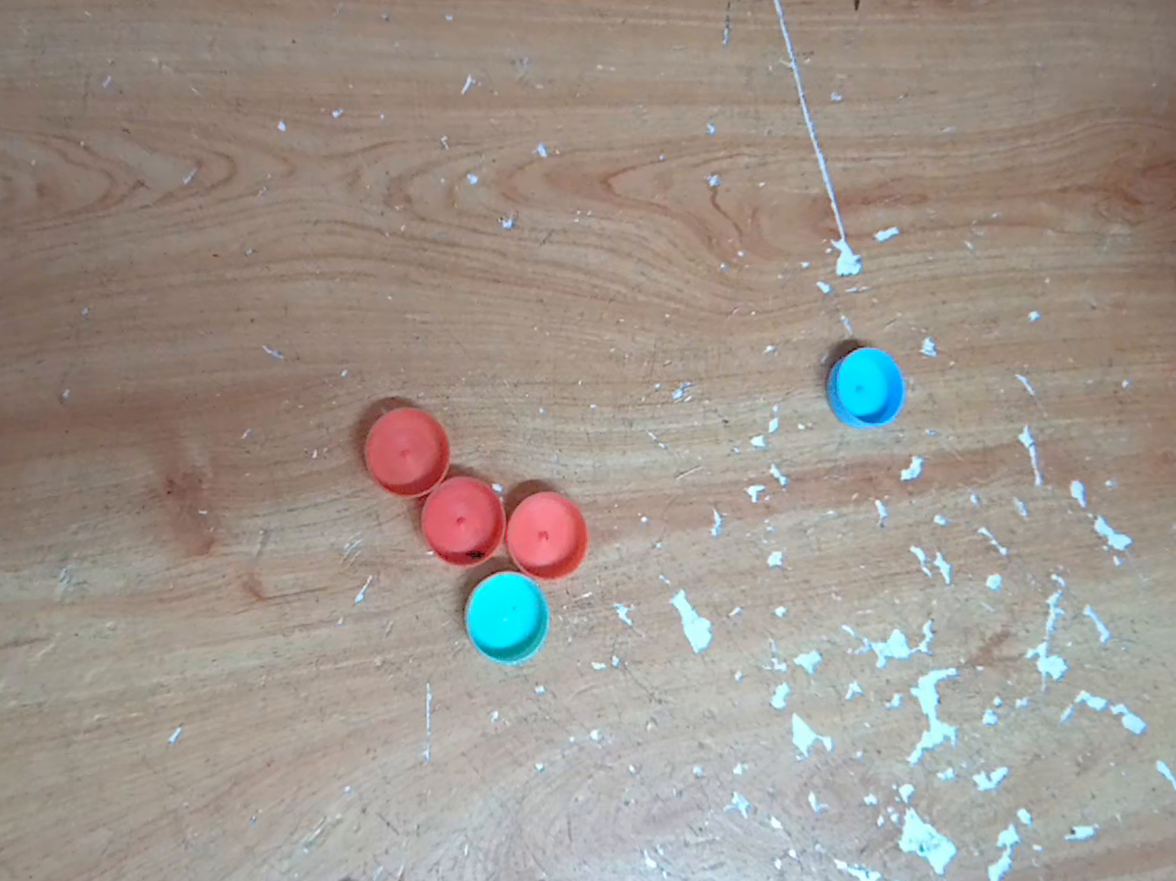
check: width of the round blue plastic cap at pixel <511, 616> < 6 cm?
yes
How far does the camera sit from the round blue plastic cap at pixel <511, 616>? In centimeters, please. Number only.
24.6
